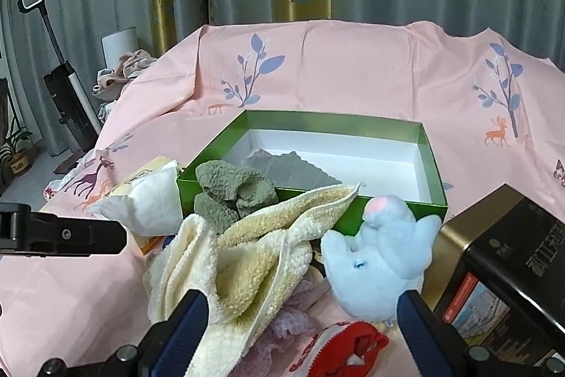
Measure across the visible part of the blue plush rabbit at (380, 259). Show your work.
Actual size ≈ 8.2 cm
Endpoints: (322, 236), (423, 276)
Size in pixels = sqrt((423 - 322)^2 + (276 - 236)^2) = 109 px
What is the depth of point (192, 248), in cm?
16.3
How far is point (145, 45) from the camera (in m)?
1.03
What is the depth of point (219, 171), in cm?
22.6
